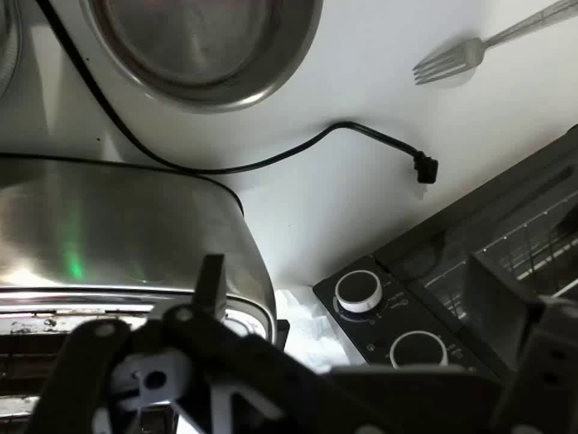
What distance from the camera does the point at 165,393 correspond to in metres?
0.114

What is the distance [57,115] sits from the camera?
0.345m

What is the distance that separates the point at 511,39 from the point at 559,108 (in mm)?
117

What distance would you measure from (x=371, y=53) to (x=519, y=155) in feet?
0.781

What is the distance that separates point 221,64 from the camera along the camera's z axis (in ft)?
1.212

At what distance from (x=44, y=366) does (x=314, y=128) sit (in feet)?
0.983

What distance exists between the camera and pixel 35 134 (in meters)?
0.345

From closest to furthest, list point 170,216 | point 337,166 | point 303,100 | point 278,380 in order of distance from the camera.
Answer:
point 278,380, point 170,216, point 303,100, point 337,166

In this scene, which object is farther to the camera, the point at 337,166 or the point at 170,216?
the point at 337,166

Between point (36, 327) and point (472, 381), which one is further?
point (36, 327)

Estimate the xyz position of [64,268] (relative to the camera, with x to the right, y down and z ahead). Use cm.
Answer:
(-11.8, 2.7, 22.4)

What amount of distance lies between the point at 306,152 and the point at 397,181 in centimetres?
11.4

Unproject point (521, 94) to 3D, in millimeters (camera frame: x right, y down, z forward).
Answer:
(255, -135, 505)

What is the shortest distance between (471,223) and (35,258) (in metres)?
0.411

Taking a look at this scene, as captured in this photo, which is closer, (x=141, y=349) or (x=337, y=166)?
(x=141, y=349)

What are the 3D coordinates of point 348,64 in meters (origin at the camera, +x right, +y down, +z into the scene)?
(0.055, -0.142, 0.416)

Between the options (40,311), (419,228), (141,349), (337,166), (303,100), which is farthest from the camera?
(419,228)

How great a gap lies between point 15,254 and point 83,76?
17.5 cm

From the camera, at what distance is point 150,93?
0.940ft

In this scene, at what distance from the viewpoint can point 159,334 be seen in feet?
0.365

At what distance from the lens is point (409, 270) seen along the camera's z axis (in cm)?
45.1

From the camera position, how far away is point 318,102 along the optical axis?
0.419 meters

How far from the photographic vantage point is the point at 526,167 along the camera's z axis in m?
0.510
